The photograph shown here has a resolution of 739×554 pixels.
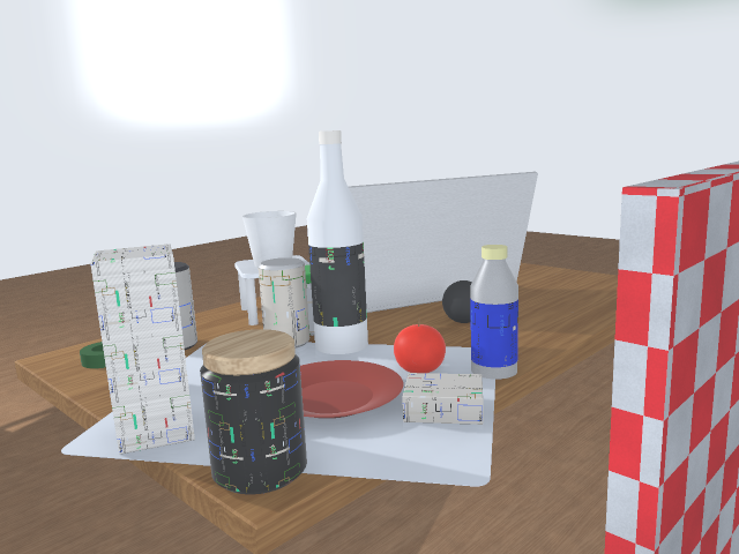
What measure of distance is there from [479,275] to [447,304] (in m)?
0.213

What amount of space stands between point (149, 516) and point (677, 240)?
5.594ft

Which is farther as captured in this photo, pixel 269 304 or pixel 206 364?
pixel 269 304

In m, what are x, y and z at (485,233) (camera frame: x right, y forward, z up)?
(0.199, 1.078, 0.074)

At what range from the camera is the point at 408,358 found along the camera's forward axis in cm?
76.1

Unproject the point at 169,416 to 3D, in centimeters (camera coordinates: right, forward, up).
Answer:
(-20.0, 62.7, -13.9)

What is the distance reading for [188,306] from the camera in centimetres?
90.8

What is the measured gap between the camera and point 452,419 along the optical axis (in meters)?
0.651

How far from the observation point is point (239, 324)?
102.5 cm

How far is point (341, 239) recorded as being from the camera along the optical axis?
2.732 feet

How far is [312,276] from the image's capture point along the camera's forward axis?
2.837ft

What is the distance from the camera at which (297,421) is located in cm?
54.7

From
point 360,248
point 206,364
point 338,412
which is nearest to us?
point 206,364

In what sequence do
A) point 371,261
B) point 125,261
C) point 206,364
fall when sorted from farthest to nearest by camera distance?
point 371,261 → point 125,261 → point 206,364

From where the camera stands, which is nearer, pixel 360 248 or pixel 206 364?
pixel 206 364

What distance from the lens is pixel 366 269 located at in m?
1.018

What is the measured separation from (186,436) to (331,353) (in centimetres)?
27.4

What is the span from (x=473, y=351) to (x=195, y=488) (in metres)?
0.367

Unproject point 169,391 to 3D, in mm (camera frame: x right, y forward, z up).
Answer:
(-198, 623, -114)

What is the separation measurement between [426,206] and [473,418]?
0.443 meters

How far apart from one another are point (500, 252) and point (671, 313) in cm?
51.5

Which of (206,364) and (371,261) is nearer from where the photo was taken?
(206,364)

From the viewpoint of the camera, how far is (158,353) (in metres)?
0.612
